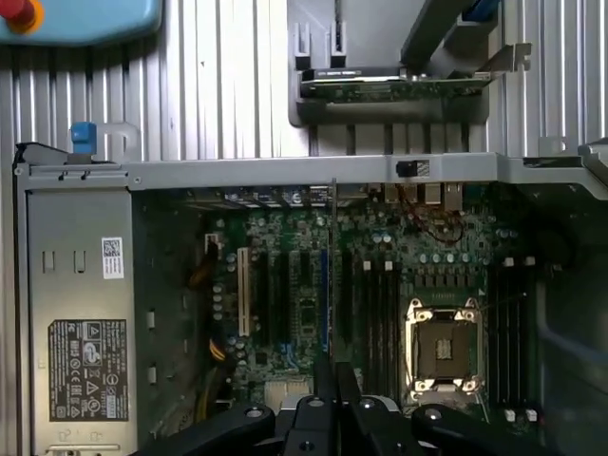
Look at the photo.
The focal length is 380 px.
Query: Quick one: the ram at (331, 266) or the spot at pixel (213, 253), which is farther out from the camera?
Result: the ram at (331, 266)
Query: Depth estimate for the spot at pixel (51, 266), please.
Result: 23.1cm
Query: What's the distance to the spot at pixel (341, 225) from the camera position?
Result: 37.7cm
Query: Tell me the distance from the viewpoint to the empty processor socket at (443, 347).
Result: 37.2cm
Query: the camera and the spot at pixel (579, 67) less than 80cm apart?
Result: yep
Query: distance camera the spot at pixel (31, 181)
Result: 22.9cm
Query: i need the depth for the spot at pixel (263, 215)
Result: 37.8cm
